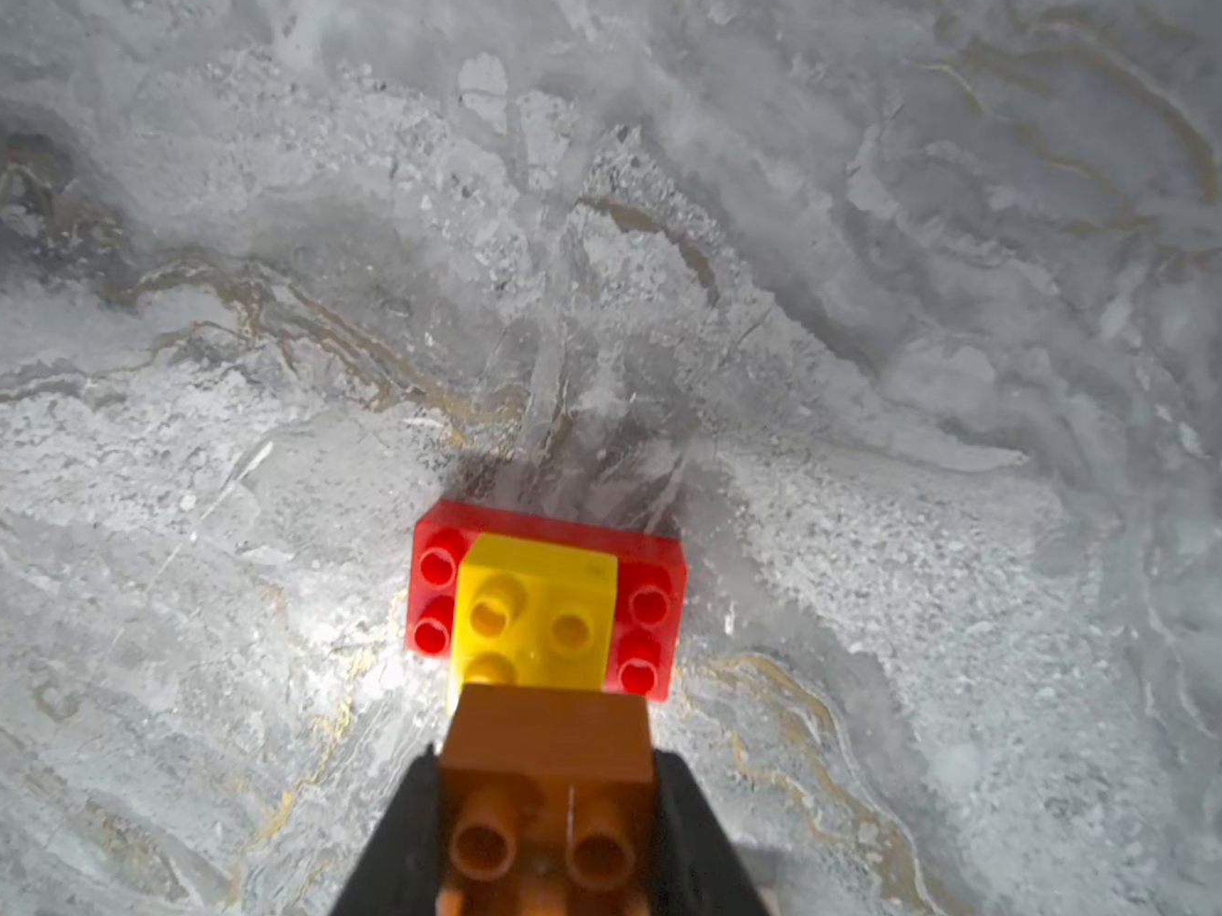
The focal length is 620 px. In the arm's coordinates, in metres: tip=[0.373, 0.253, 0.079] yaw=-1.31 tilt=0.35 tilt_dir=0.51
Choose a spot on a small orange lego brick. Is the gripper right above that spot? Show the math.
Small orange lego brick: pixel (545, 760)
Spot straight below the gripper: (556, 792)
Offset right in the image ≈ -0.001 m
Offset up in the image ≈ 0.011 m
Image right, in the arm's axes = (cos(yaw), sin(yaw)) = (cos(-1.31), sin(-1.31)) = (0.258, -0.966)
Image up, in the arm's axes = (-sin(yaw), cos(yaw)) = (0.966, 0.258)
Move = offset right × image right + offset up × image up = -0.001 × (0.258, -0.966) + 0.011 × (0.966, 0.258) = (0.010, 0.004) m
New position = tip + move = (0.373, 0.253) + (0.010, 0.004) = (0.383, 0.257) m
Distance to move = √(0.010² + 0.004²) = 0.011 m
Lined up (within 0.02 m)? 0.011 < 0.02, so yes
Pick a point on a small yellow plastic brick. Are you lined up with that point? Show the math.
Small yellow plastic brick: pixel (533, 592)
Spot straight below the gripper: (556, 792)
Offset right in the image ≈ -0.008 m
Offset up in the image ≈ 0.019 m
Image right, in the arm's axes = (cos(yaw), sin(yaw)) = (cos(-1.31), sin(-1.31)) = (0.258, -0.966)
Image up, in the arm's axes = (-sin(yaw), cos(yaw)) = (0.966, 0.258)
Move = offset right × image right + offset up × image up = -0.008 × (0.258, -0.966) + 0.019 × (0.966, 0.258) = (0.016, 0.013) m
New position = tip + move = (0.373, 0.253) + (0.016, 0.013) = (0.389, 0.266) m
Distance to move = √(0.016² + 0.013²) = 0.021 m
Lined up (within 0.02 m)? 0.021 ≥ 0.02, so no
